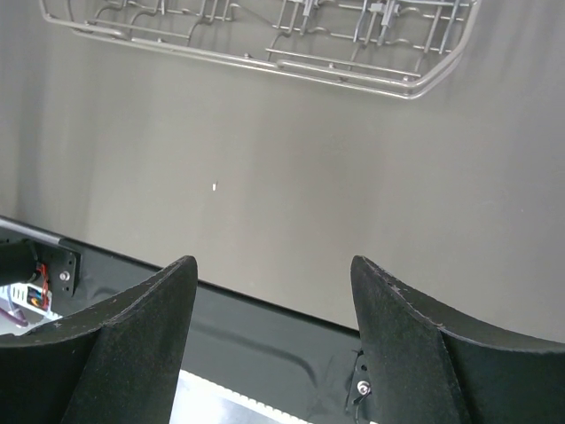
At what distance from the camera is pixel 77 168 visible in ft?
1.649

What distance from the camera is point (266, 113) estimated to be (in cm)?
39.4

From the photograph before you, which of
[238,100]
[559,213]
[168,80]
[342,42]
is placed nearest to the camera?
[559,213]

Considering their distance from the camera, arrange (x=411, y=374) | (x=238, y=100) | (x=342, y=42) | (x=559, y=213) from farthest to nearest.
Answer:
(x=238, y=100), (x=342, y=42), (x=559, y=213), (x=411, y=374)

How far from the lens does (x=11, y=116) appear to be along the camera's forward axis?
0.546m

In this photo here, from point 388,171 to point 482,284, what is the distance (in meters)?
0.140

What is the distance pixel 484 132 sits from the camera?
320mm

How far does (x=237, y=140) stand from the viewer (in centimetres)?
40.9

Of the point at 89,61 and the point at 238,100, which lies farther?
the point at 89,61

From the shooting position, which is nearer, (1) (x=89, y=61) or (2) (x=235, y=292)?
(2) (x=235, y=292)

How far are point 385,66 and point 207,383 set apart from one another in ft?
1.385

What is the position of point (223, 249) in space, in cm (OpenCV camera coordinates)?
(-7.1, 4.6, 42.4)

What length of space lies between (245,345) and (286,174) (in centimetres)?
21.0

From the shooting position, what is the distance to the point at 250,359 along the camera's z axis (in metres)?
0.414

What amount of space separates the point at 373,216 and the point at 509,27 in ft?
0.681

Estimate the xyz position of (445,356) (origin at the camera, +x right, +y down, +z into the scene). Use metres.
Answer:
(0.031, 0.027, 0.065)

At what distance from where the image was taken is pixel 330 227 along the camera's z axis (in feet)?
1.234

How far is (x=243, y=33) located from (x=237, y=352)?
37.5cm

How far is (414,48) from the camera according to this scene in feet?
1.092

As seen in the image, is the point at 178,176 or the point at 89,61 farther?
the point at 89,61

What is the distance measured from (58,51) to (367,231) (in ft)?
1.657

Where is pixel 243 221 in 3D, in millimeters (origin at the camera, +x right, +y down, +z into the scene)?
(-46, 11, 412)

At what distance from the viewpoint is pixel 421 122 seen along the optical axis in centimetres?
33.8
